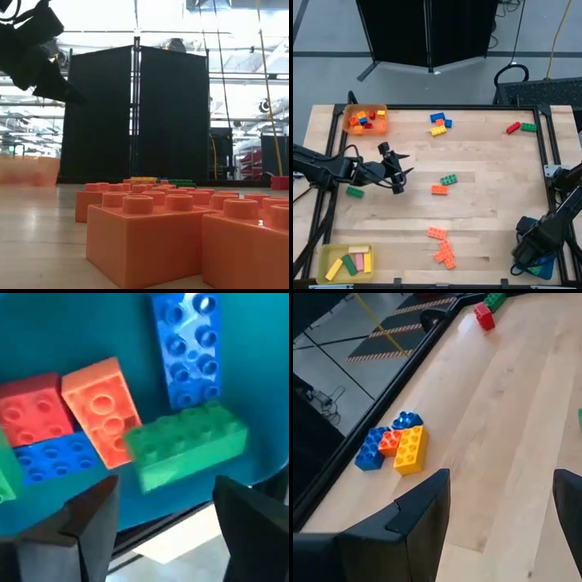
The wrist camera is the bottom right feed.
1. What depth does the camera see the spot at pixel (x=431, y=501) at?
Close to 80 mm.
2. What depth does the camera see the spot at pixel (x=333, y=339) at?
Close to 4120 mm.
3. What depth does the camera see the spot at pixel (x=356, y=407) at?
Close to 2422 mm.
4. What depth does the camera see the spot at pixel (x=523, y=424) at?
Close to 307 mm.
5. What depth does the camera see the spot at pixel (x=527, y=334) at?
Close to 432 mm.
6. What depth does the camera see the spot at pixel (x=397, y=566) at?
Close to 59 mm.
